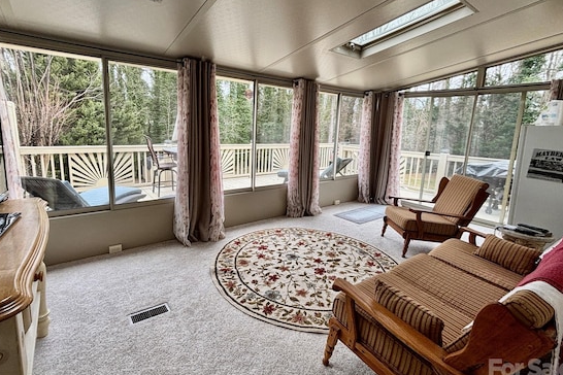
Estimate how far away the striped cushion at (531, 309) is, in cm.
84.3
